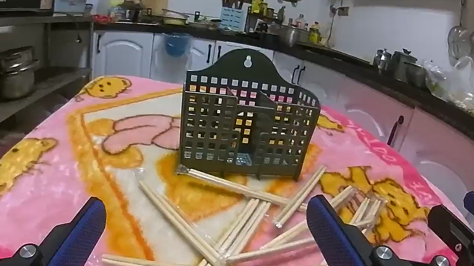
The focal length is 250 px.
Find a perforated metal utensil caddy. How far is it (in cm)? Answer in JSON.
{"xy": [263, 135], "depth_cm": 30.4}
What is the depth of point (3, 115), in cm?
71.1
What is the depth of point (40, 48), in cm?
136.6
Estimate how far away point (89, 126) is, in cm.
39.6
